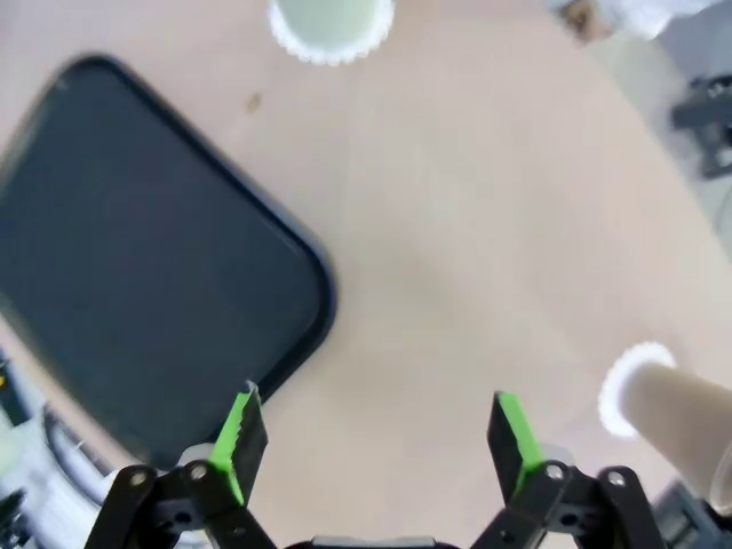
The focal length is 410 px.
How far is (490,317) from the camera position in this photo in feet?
1.04

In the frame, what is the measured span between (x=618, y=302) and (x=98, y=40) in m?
0.52

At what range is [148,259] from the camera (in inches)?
11.68

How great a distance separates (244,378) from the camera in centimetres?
31.2

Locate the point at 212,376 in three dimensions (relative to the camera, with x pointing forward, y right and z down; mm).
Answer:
(312, -126, 72)

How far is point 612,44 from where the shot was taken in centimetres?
112.8

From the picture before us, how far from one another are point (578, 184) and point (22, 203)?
49.5 centimetres

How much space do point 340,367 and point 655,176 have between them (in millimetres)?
327

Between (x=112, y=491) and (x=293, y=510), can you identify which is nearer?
(x=112, y=491)

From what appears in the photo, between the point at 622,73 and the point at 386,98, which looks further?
the point at 622,73

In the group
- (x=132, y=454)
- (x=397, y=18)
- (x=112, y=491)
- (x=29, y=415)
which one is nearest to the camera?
(x=112, y=491)

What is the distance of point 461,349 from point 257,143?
224mm

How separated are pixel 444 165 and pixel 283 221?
12.6 cm

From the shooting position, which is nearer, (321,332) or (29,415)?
(321,332)

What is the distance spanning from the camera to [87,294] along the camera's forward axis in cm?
29.9

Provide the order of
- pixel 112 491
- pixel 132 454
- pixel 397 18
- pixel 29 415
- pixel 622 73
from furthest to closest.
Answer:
pixel 622 73, pixel 29 415, pixel 132 454, pixel 397 18, pixel 112 491

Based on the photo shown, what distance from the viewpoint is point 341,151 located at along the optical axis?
0.965ft

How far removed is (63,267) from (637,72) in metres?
1.70

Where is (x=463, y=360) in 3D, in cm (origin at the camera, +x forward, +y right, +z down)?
(32.3, 7.6, 5.9)

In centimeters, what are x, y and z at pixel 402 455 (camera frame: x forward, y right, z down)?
(33.5, 2.8, 14.5)

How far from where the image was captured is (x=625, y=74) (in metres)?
1.15

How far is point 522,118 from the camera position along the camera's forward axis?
29.3 cm

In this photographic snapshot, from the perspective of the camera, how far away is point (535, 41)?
28.4 centimetres
